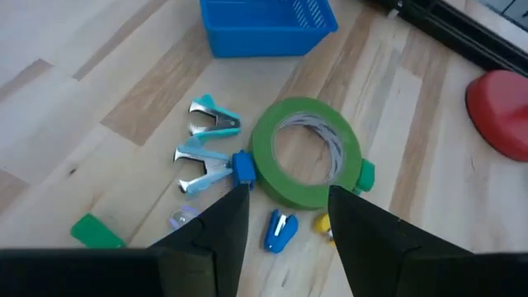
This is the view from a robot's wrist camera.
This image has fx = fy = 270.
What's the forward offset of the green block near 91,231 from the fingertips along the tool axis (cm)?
7.2 centimeters

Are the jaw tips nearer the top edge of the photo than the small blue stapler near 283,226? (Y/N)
Y

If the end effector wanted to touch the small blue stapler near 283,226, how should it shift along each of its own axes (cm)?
0.6 centimeters right, 10.0 centimeters down, 11.5 centimeters forward

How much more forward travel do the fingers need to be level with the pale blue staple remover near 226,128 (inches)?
6.7 inches

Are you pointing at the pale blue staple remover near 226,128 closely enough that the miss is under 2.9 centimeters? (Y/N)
N

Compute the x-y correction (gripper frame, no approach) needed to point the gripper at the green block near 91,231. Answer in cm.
14.4 centimeters left, 7.4 centimeters down

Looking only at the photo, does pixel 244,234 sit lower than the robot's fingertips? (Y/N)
Y

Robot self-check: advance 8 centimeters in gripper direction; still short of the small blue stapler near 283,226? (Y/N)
Y

